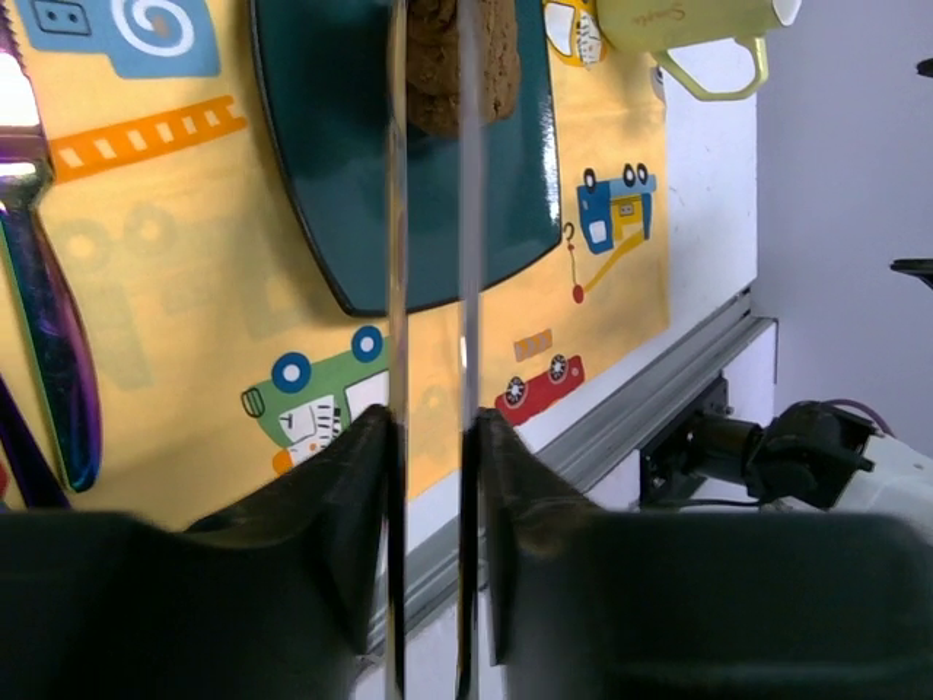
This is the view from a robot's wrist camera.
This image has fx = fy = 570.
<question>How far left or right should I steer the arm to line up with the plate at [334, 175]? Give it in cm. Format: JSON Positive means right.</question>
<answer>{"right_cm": -4.5}</answer>
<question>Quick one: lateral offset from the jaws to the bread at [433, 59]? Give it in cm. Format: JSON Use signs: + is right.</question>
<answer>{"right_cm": -0.4}</answer>
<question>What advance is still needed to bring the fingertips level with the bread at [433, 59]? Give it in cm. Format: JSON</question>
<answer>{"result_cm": 14.3}</answer>
